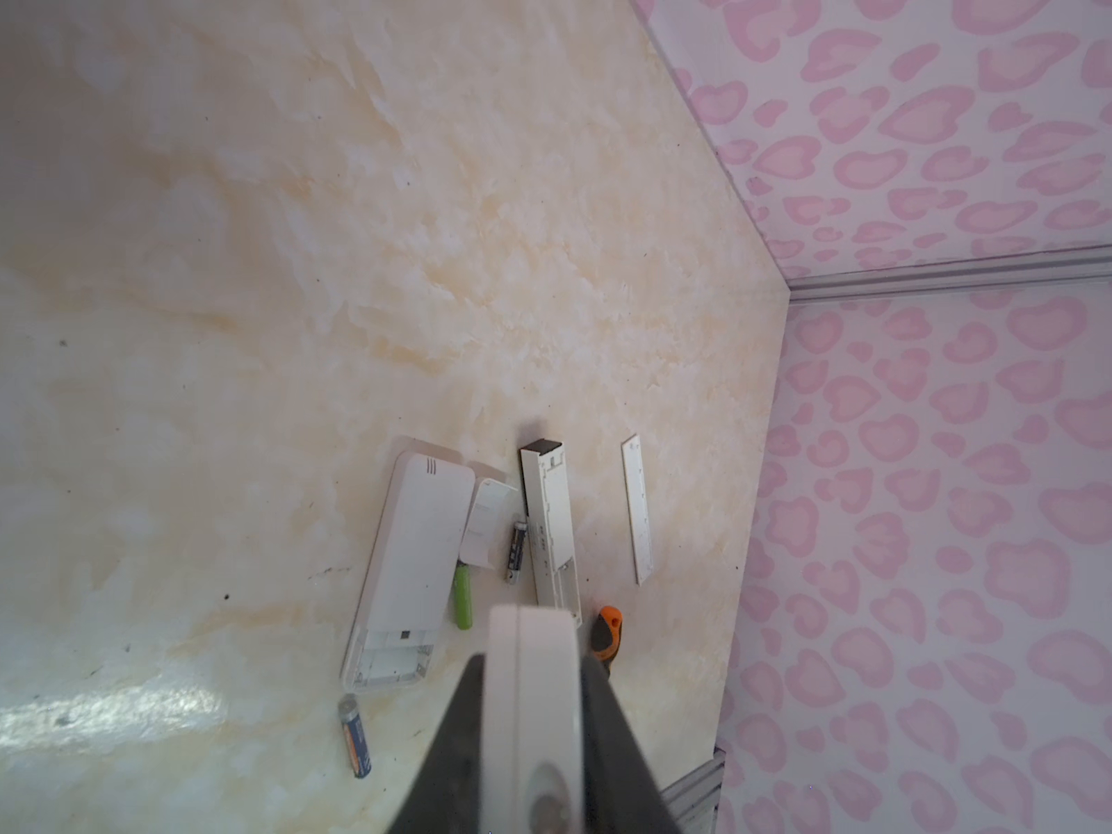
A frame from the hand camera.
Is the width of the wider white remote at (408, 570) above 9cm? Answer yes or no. No
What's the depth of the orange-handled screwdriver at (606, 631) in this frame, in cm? It's about 42.4cm away.
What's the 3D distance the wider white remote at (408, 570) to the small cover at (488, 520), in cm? 7.4cm or so.
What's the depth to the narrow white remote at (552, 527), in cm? The camera is 35.1cm from the narrow white remote at (552, 527).
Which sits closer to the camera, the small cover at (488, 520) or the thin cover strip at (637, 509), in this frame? the small cover
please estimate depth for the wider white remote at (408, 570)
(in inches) I'd estimate 10.6in.
